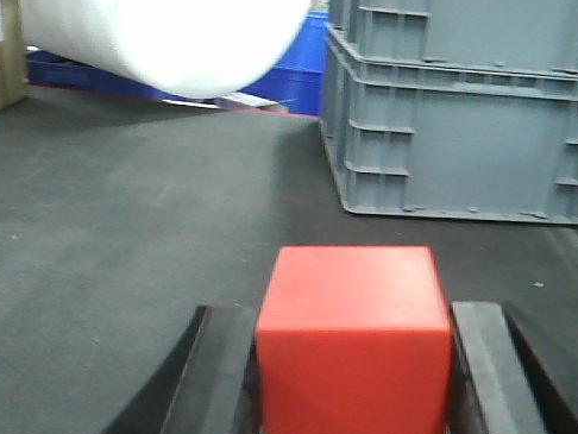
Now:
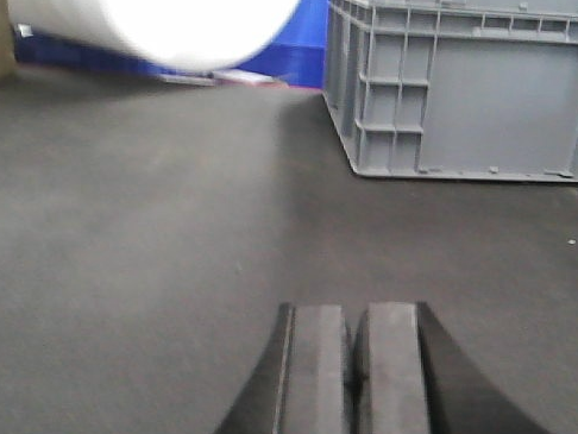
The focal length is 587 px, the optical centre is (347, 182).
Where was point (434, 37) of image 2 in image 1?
[417, 90]
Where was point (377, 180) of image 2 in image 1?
[366, 217]
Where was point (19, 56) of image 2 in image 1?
[32, 79]
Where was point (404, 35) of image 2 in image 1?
[390, 88]
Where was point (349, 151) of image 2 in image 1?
[340, 188]
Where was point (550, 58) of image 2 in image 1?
[525, 111]
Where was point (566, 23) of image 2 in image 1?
[538, 80]
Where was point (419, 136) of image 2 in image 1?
[404, 178]
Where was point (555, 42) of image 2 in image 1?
[529, 96]
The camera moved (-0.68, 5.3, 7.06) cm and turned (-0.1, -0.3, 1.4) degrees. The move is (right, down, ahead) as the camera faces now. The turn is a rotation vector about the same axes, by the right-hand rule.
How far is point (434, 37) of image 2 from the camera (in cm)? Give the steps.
In image 1: (417, 90)
Lens distortion: small
With the camera's turn undone = (417, 90) rotated by (0.1, 0.3, -1.4) degrees = (418, 87)
Shift in y = 87 − 37 = 50 px
Pixels from centre = 87 − 182 = -95 px
Depth = (focal length × move down − pixels from centre × move ahead) ÷ shift = (587 × 5.3 − (-95) × 7.06) ÷ 50 = (3111.1 − (-670.7)) ÷ 50 = 3781.8 ÷ 50 = 75.6 cm
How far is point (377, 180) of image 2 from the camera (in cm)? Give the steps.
In image 1: (366, 217)
Lens distortion: small
With the camera's turn undone = (366, 217) rotated by (0.1, 0.3, -1.4) degrees = (370, 215)
Shift in y = 215 − 180 = 35 px
Pixels from centre = 215 − 182 = 33 px
Depth = (focal length × move down − pixels from centre × move ahead) ÷ shift = (587 × 5.3 − 33 × 7.06) ÷ 35 = (3111.1 − 232.98) ÷ 35 = 2878.12 ÷ 35 = 82.2 cm
